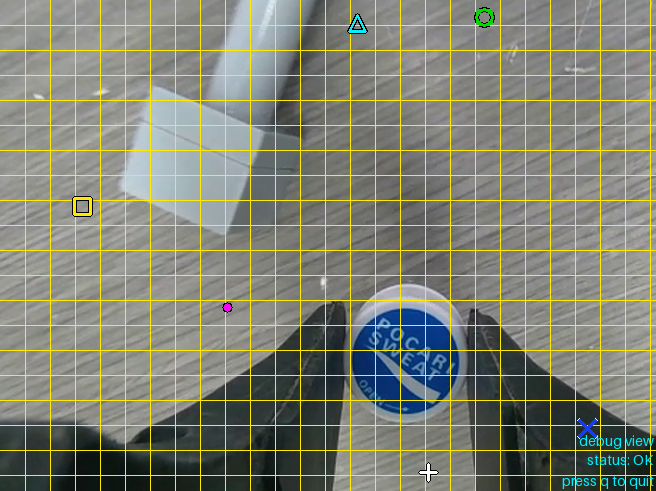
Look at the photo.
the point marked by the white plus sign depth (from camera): 184 millimetres
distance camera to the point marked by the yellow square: 207 millimetres
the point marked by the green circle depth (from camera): 166 millimetres
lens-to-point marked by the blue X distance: 73 millimetres
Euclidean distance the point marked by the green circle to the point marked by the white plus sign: 136 millimetres
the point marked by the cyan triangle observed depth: 176 millimetres
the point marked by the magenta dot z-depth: 197 millimetres
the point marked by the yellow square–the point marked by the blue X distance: 177 millimetres
